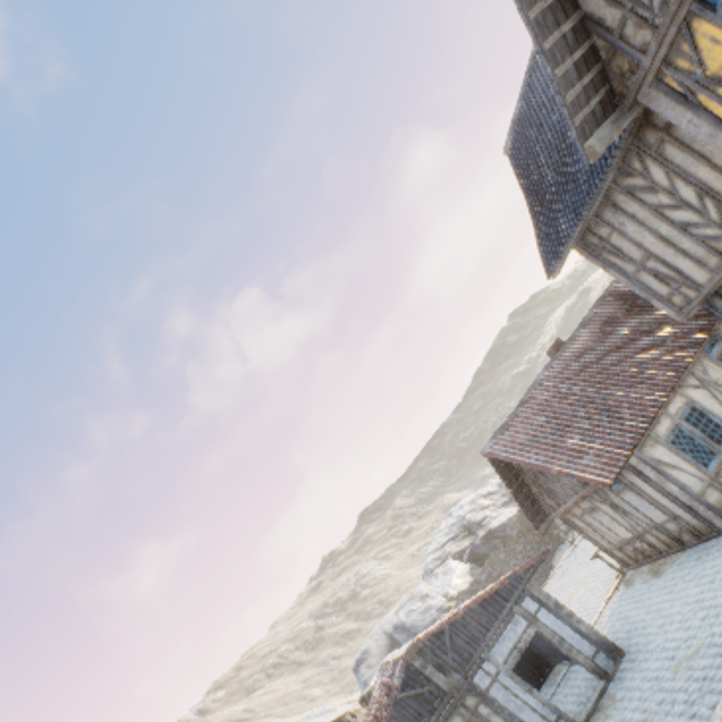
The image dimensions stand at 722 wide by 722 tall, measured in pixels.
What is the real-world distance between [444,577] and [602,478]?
25422mm

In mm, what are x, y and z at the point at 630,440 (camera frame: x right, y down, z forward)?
(6723, 1998, 14735)

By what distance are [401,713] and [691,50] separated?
46.1ft

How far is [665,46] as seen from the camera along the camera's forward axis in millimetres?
8912

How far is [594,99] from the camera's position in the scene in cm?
973

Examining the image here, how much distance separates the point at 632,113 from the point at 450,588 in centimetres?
3089

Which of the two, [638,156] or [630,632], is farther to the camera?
[630,632]

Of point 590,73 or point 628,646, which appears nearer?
point 590,73

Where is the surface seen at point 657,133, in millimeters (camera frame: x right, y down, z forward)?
(5240, -3950, 10827)

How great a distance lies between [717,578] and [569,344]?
8632mm

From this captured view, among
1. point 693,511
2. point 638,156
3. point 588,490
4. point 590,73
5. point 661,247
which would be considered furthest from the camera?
point 588,490

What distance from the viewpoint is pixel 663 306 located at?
44.1 ft

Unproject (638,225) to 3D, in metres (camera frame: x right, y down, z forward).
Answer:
(5.68, -2.72, 12.46)

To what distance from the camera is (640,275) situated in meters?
13.3

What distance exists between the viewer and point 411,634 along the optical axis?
1369 inches

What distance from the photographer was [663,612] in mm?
14021

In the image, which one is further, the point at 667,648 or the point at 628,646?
the point at 628,646

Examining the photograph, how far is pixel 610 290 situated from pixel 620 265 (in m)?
7.17

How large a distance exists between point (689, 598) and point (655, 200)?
8892mm

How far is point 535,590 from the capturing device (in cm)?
1517

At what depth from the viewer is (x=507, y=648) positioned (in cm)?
1455

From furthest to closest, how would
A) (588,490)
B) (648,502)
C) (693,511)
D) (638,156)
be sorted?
(588,490)
(648,502)
(693,511)
(638,156)

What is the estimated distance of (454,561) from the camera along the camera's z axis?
3929 cm
